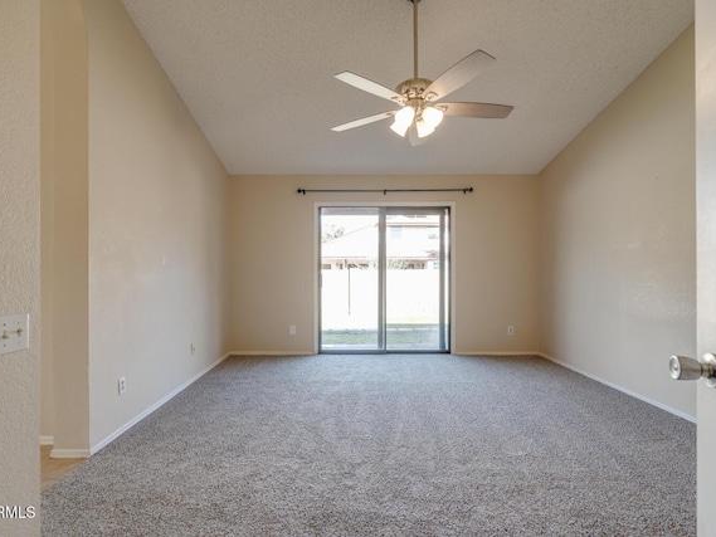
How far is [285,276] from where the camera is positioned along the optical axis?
493 cm

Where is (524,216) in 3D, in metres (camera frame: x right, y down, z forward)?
(2.14, -0.67, 5.02)

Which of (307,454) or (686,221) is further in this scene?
(686,221)

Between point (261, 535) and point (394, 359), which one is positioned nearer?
point (261, 535)

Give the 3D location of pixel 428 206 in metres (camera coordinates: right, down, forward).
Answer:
(0.92, -0.81, 5.07)

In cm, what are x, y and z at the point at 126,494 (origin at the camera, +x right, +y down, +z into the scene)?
(-110, 108, 178)

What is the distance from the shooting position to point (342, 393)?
3.38 meters

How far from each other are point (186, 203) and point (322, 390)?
2.15 metres

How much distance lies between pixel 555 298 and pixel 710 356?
4.30 meters

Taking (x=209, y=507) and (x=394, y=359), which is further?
(x=394, y=359)

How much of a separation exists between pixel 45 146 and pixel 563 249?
15.7 ft

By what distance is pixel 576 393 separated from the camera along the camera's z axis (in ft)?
11.2

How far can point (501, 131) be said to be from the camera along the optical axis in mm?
4091

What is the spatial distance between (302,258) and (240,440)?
9.26 ft

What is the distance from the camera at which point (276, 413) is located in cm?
287

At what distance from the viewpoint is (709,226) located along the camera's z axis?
2.33ft

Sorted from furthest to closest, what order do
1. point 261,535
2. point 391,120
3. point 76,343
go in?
point 391,120
point 76,343
point 261,535

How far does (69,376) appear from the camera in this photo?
2142 millimetres

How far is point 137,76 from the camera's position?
268 centimetres

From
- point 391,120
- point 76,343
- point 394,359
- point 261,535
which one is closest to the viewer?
point 261,535

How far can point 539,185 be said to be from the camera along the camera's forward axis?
16.4ft

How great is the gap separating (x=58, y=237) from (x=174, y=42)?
170 centimetres

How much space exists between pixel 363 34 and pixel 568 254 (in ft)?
10.5
